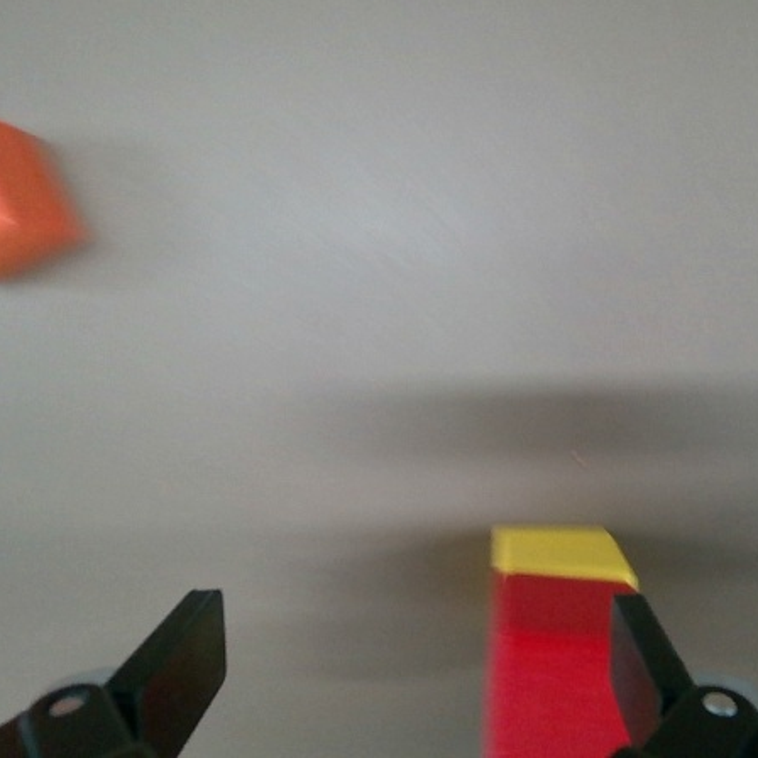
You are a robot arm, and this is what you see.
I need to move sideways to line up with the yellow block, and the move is 6.0 cm right.
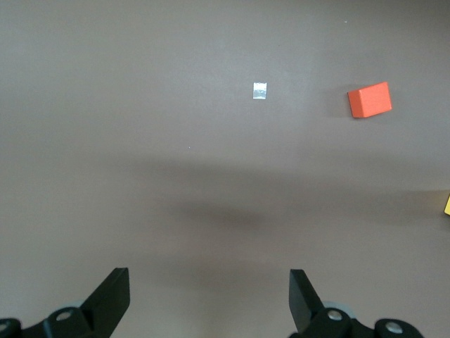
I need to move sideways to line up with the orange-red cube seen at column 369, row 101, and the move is 25.8 cm right.
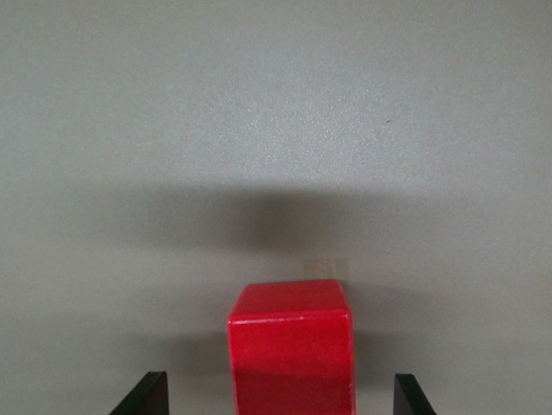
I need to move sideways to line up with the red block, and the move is 0.4 cm right.
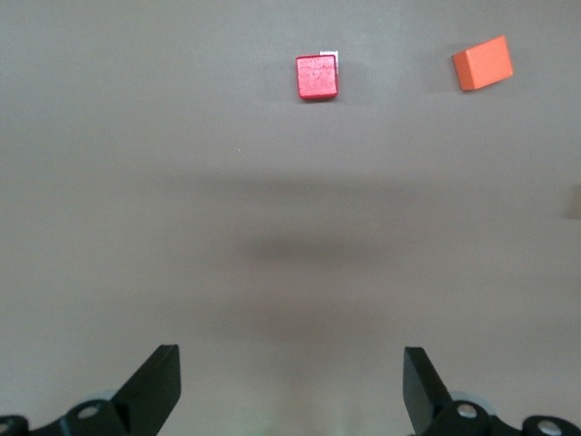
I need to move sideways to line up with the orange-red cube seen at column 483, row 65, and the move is 21.7 cm right.
